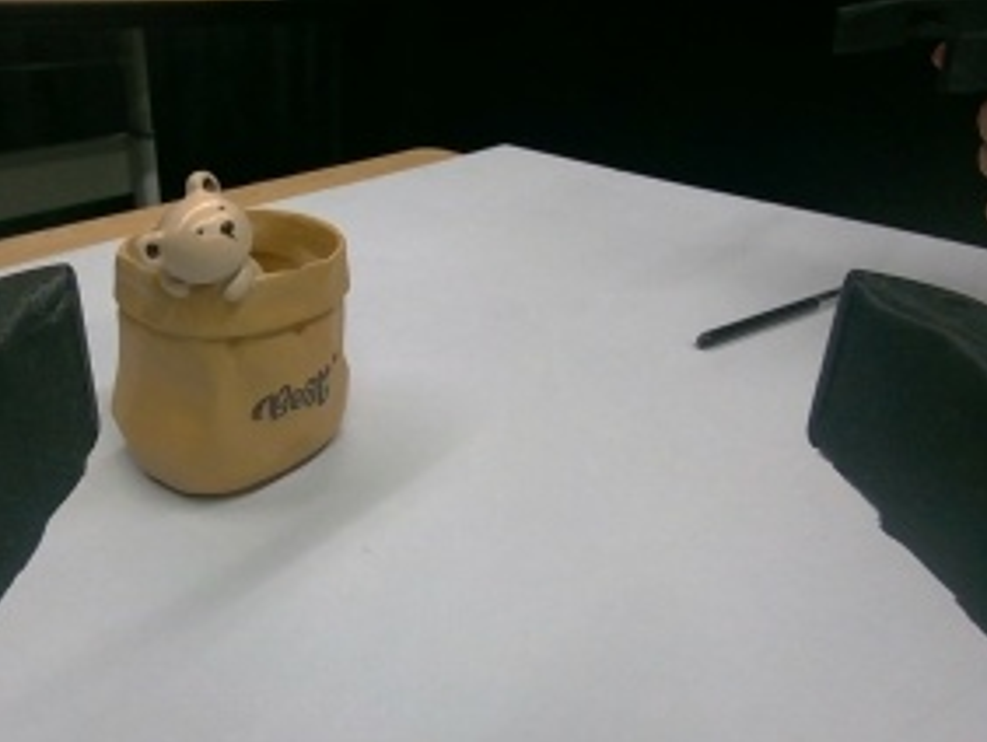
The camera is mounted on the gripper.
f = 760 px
Looking at the picture, what's the actual width of the tan pot at (232, 355)? A rough figure will do.
Around 7 cm, I'd say.
